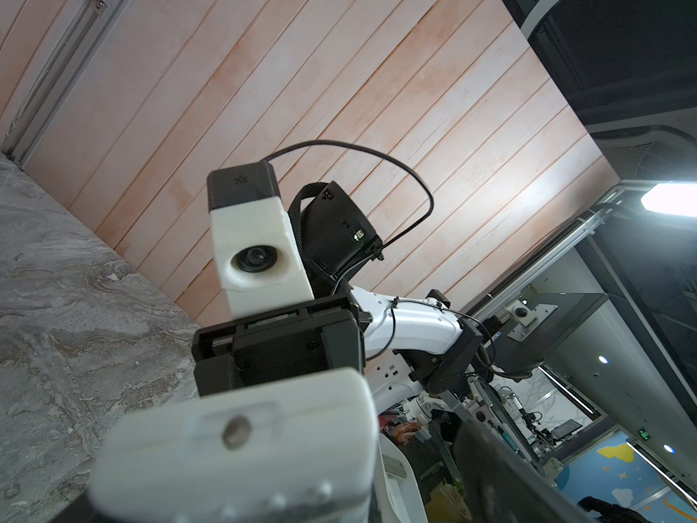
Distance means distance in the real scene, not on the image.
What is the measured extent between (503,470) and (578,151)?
2.918 feet

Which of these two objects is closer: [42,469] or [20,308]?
[42,469]

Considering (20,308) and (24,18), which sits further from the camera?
(24,18)

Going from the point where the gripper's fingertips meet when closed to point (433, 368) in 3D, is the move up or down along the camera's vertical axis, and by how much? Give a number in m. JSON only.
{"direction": "down", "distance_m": 0.082}

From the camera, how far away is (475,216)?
77.2 centimetres

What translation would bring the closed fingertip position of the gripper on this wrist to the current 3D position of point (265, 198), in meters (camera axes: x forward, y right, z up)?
(0.028, -0.023, 0.078)

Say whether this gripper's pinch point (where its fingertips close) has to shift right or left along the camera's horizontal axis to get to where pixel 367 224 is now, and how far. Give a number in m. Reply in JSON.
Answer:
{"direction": "right", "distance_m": 0.025}

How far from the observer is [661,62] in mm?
2036

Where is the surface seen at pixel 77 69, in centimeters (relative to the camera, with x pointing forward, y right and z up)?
(54.6, -55.3, 36.7)

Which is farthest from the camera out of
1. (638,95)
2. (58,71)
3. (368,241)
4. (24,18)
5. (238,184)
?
(638,95)

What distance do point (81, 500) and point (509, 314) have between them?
905 millimetres

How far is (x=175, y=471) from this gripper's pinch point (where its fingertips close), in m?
0.054

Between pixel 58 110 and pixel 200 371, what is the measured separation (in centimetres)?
77.4

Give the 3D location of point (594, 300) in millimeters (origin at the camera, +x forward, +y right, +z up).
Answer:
(671, 503, -76)

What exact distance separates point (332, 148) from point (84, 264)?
554mm

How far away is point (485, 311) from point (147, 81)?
938 millimetres

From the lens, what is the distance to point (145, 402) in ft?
1.407

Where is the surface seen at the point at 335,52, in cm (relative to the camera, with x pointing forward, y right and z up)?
(63.1, -3.2, 41.2)

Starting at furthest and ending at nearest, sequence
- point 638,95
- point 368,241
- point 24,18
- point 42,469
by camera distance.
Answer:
1. point 638,95
2. point 24,18
3. point 42,469
4. point 368,241

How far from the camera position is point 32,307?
0.380 metres

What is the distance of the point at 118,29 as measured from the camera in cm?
55.1

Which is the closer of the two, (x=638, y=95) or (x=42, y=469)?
(x=42, y=469)

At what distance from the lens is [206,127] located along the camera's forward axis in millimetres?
626

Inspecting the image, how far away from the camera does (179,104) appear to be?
1.988ft

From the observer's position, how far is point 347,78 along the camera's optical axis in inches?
25.55

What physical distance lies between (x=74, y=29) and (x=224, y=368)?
750mm

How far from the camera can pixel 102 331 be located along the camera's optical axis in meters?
0.446
